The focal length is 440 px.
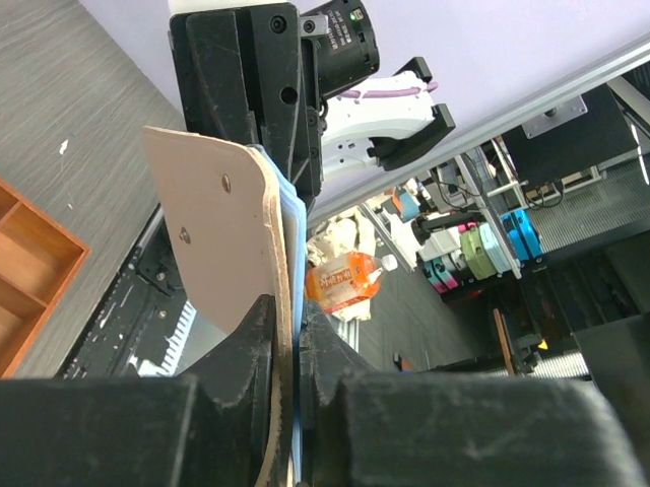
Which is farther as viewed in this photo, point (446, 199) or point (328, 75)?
point (446, 199)

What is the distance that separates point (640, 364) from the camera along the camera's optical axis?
11.220 ft

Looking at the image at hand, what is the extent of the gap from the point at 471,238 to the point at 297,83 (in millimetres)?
5177

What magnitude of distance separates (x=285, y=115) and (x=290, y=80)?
1.6 centimetres

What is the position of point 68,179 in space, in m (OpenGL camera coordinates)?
(-0.336, 0.085, -0.549)

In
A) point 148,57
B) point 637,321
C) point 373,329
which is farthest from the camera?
point 637,321

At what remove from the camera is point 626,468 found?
0.032 m

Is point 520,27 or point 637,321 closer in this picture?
point 520,27

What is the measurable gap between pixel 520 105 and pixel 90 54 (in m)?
0.737

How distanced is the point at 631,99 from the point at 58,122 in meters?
6.194

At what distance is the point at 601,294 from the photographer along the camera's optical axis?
15.412ft

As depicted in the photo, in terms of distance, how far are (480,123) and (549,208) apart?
194.82 inches

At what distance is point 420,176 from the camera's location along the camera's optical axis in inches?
40.88

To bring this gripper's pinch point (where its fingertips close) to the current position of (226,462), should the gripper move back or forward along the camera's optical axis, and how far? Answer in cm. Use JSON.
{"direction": "back", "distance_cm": 10.2}

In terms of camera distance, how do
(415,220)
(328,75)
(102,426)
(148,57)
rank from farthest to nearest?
(415,220), (148,57), (328,75), (102,426)

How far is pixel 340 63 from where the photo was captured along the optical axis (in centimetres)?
29.5

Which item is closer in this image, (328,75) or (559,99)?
(328,75)

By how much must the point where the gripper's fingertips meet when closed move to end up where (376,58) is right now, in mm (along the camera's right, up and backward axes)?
(49, 145, -155)

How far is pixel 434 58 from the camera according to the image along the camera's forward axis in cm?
76.5

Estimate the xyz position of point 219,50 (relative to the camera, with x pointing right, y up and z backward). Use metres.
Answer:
(-0.048, 0.088, -0.196)

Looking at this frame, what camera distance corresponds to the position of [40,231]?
45.6cm

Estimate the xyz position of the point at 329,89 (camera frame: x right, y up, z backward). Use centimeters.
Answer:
(0.3, 10.8, -30.9)

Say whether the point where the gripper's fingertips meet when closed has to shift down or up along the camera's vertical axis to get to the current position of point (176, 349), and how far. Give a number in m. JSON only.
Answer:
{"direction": "down", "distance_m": 0.128}

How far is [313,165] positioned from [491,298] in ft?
18.217

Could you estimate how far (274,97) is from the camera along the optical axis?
19.9 centimetres

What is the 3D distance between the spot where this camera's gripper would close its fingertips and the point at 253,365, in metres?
0.066

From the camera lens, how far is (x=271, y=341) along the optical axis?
97 millimetres
